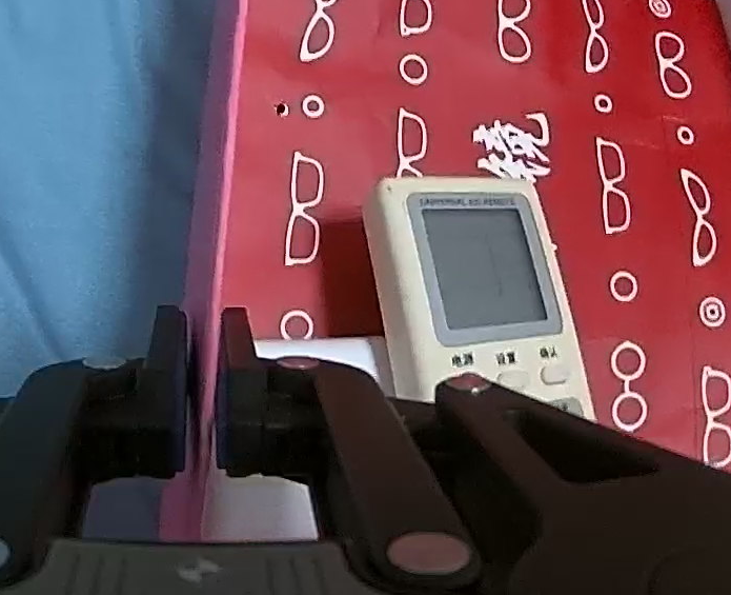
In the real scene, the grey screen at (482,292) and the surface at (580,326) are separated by 5.5 centimetres, point to point.
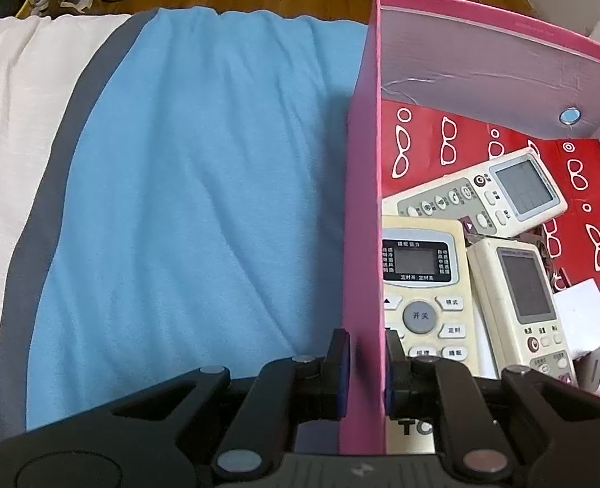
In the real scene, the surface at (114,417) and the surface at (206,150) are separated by 21.3 centimetres, point to point.
